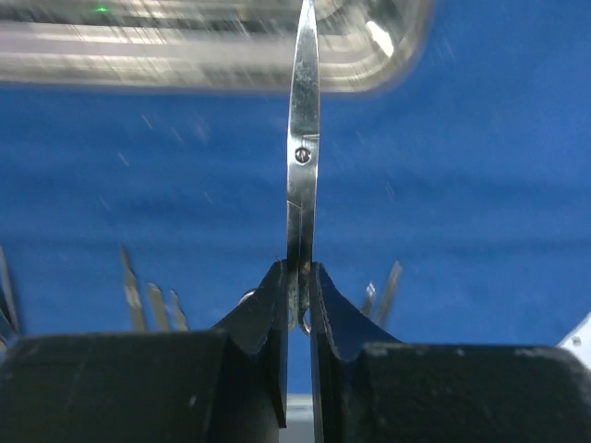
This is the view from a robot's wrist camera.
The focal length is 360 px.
Work out how far the point at (x=476, y=168) is from the camera's viewpoint. (Unit: centimetres) -> 22.8
Work out how far the point at (x=174, y=401) is from the camera's viewpoint. (Unit: centimetres) -> 3.0
Work out how far the point at (x=496, y=193) is from the camera's viewpoint. (Unit: centimetres) -> 24.1
Work out how far the point at (x=452, y=300) is from the camera's viewpoint. (Unit: centimetres) -> 31.9
Work out how far the point at (x=58, y=161) is from the camera's viewpoint. (Unit: centimetres) -> 21.1
